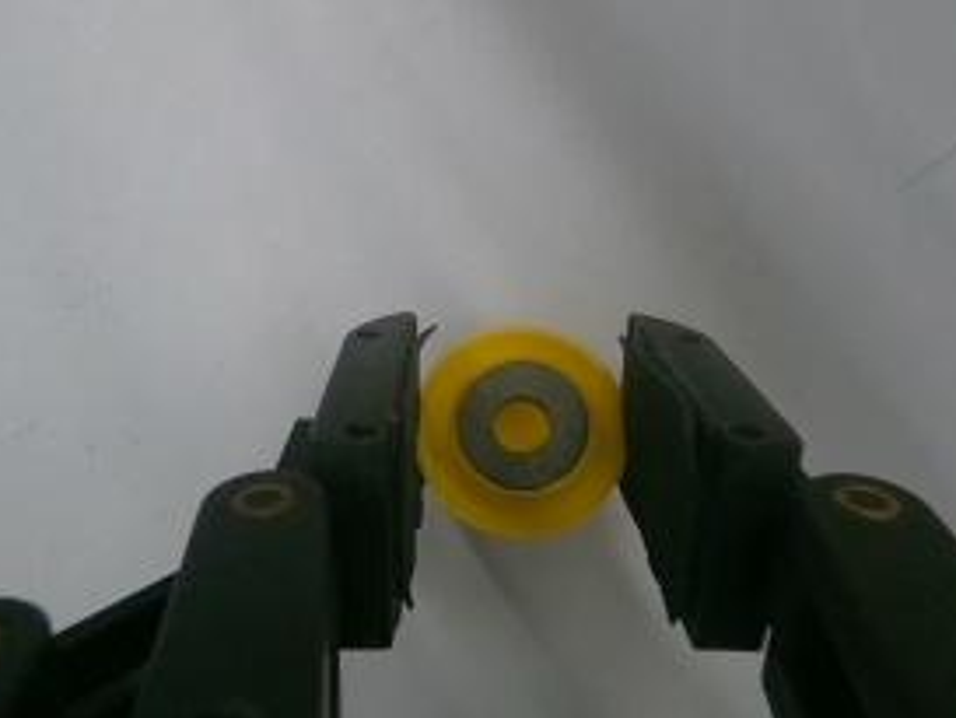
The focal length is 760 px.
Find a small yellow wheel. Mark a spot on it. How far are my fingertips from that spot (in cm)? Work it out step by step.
Where the fingertips would meet: pixel (521, 404), depth ≈ 11.2 cm
Small yellow wheel: pixel (520, 446), depth ≈ 8.9 cm
Forward = object depth − fingertip depth = 8.9 − 11.2 = -2.3 cm
Right of the fingertips ≈ -0.2 cm
Down from the fingertips ≈ 0.3 cm
Straight-line distance = √(forward² + right² + down²) = √((-2.3)² + (-0.2)² + 0.3²) = 2.3 cm
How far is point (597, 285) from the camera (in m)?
0.133
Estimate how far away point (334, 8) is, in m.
0.144
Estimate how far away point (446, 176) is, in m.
0.137
